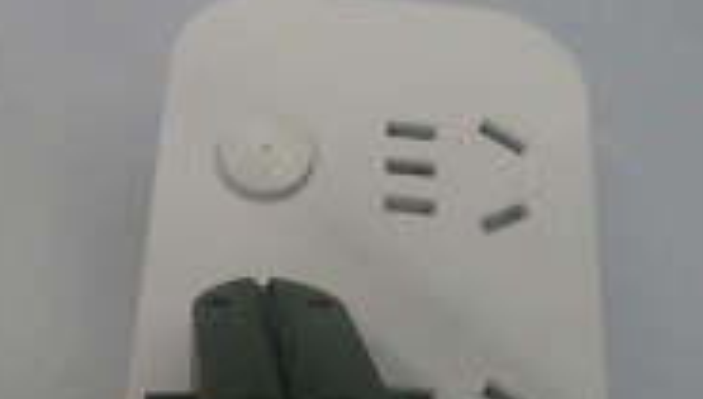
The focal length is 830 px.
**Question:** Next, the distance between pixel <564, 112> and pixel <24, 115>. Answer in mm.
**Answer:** I get 96 mm.

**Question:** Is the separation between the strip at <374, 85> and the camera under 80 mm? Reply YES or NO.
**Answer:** NO

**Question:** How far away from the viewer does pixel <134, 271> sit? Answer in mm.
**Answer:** Depth: 147 mm.

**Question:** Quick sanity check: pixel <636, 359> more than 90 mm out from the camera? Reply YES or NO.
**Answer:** YES

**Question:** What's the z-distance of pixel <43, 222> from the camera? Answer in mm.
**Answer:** 147 mm.

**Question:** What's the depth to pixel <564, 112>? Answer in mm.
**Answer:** 139 mm or so.

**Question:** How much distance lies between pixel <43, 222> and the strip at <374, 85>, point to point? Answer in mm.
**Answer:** It's about 64 mm.

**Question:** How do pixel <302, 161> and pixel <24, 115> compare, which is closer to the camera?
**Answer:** Pixel <302, 161> sits closer.

